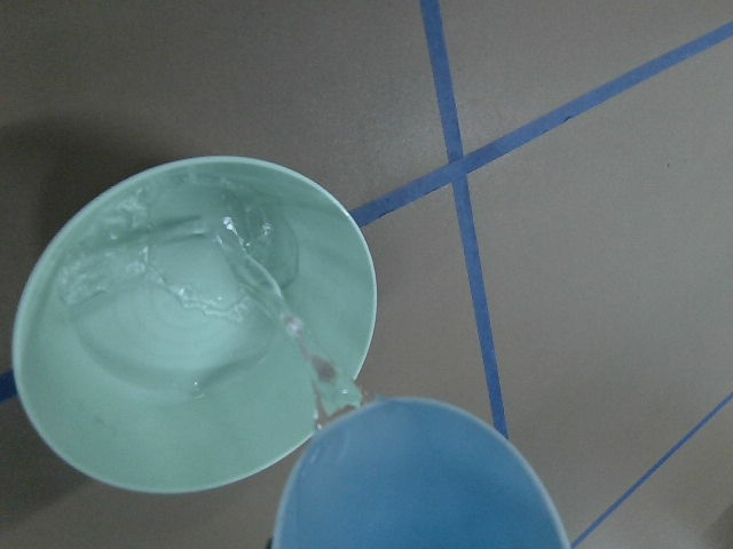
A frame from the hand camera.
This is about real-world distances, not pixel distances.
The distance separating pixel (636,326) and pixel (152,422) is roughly 36 cm.
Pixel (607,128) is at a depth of 32 cm.
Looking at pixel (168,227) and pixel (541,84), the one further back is pixel (541,84).
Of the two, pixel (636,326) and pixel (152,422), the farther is pixel (636,326).
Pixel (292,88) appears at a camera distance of 21 cm.
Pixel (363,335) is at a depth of 21 cm.
